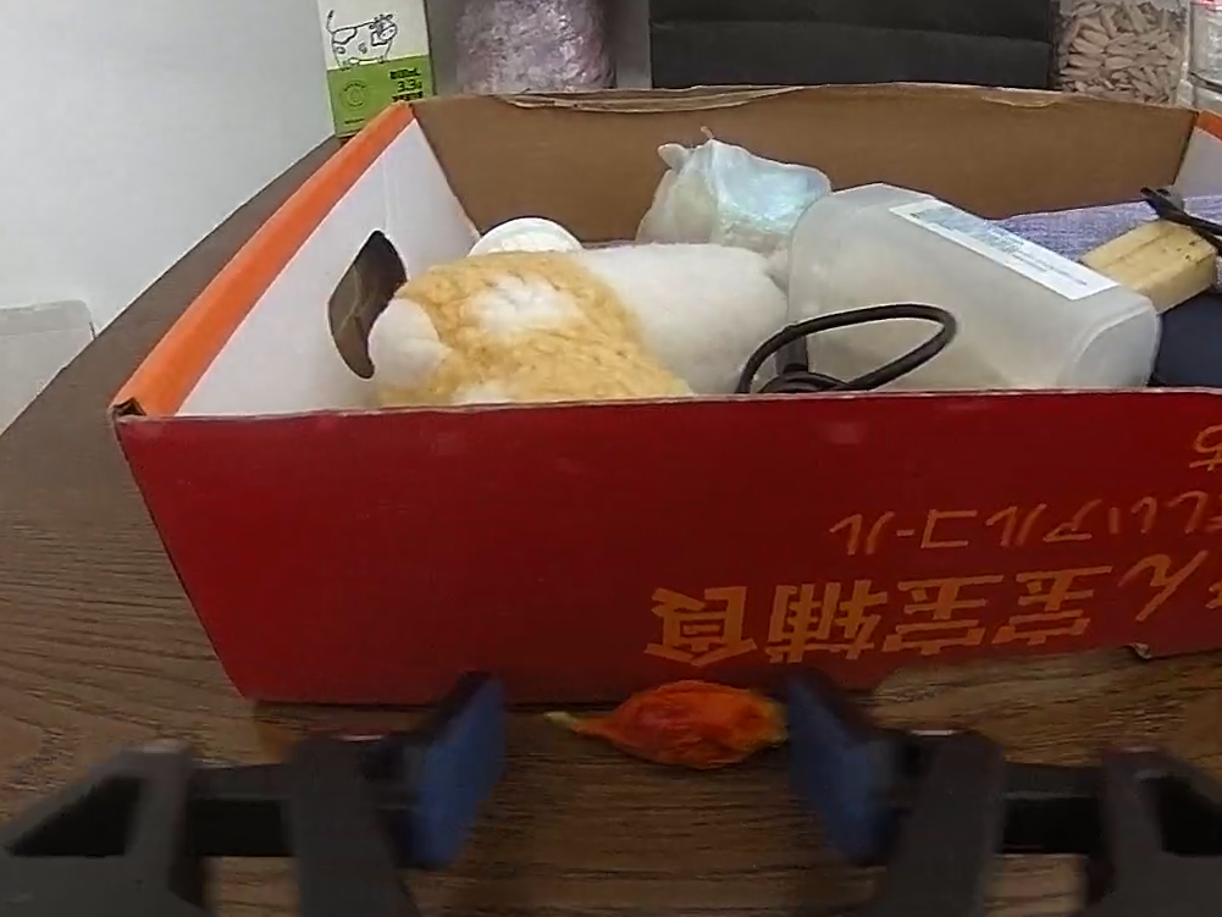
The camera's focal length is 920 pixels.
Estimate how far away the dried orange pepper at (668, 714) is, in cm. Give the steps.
True size ≈ 1.6 cm
Edge pixels: (661, 765), (674, 681)
Size in the image = sqrt((674 - 661)^2 + (765 - 681)^2) = 85 px
Distance from the camera = focal length * true size / size in the image = 920 * 1.6 / 85 = 17.3 cm
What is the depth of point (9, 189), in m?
0.725
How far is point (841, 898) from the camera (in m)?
0.142
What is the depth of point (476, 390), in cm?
18.6
